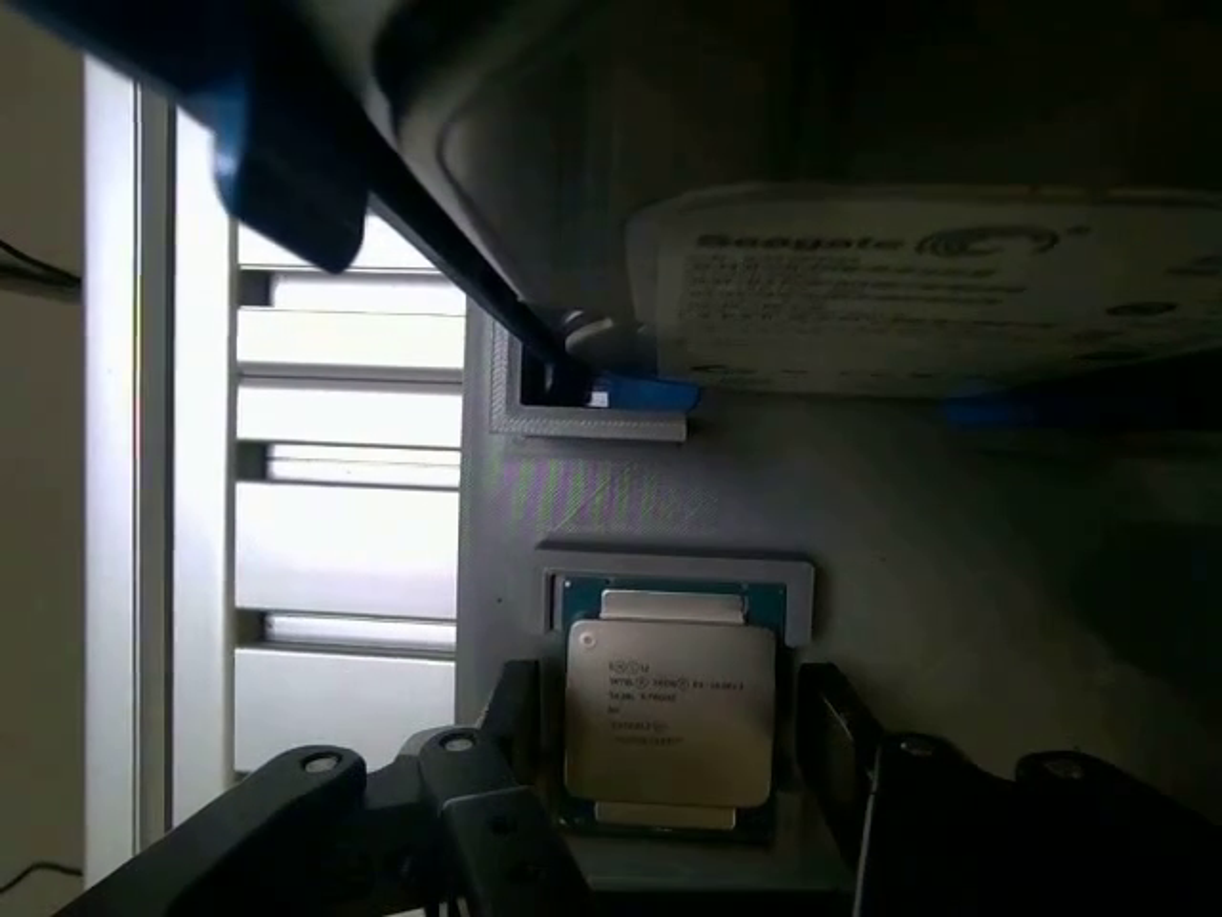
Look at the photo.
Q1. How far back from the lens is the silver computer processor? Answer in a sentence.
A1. The camera's distance to the silver computer processor comes out to 14.6cm.

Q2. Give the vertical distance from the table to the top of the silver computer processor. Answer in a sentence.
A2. Measured up from the table, the highest point of the silver computer processor is at 1.9cm.

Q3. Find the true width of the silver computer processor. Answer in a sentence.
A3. In reality, the silver computer processor is 4.0cm wide.

